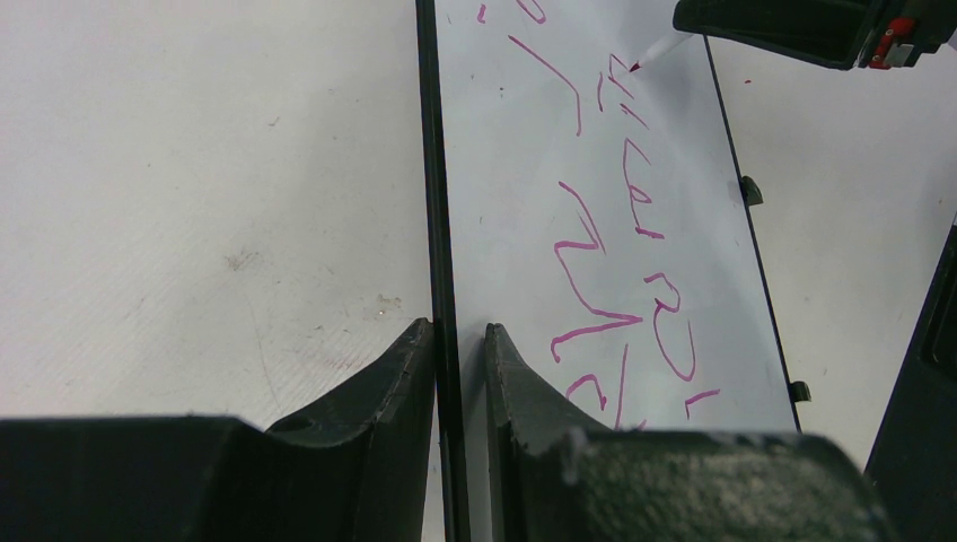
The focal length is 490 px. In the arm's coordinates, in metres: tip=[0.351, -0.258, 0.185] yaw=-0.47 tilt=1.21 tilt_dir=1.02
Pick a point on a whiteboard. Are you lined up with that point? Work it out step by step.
Whiteboard: at (606, 256)
Going straight down, the gripper lands at: (458, 332)
Offset right in the picture ≈ 0.067 m
Offset up in the picture ≈ 0.041 m
Picture right, in the arm's axes = (cos(yaw), sin(yaw)) = (cos(-0.47), sin(-0.47)) = (0.892, -0.453)
Picture up, in the arm's axes = (-sin(yaw), cos(yaw)) = (0.453, 0.892)
Move = offset right · picture right + offset up · picture up = 0.067 · (0.892, -0.453) + 0.041 · (0.453, 0.892) = (0.078, 0.006) m
Goal = tip + move = (0.351, -0.258) + (0.078, 0.006) = (0.429, -0.252) m
Distance to move = √(0.078² + 0.006²) = 0.078 m
Lined up (within 0.02 m)? 0.078 ≥ 0.02, so no
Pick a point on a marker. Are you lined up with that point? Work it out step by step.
Marker: at (663, 45)
Going straight down, the gripper lands at: (458, 332)
Offset right in the picture ≈ 0.130 m
Offset up in the picture ≈ 0.190 m
Picture right, in the arm's axes = (cos(yaw), sin(yaw)) = (cos(-0.47), sin(-0.47)) = (0.892, -0.453)
Picture up, in the arm's axes = (-sin(yaw), cos(yaw)) = (0.453, 0.892)
Move = offset right · picture right + offset up · picture up = 0.130 · (0.892, -0.453) + 0.190 · (0.453, 0.892) = (0.202, 0.111) m
Goal = tip + move = (0.351, -0.258) + (0.202, 0.111) = (0.553, -0.147) m
Distance to move = √(0.202² + 0.111²) = 0.230 m
Lined up (within 0.02 m)? 0.230 ≥ 0.02, so no
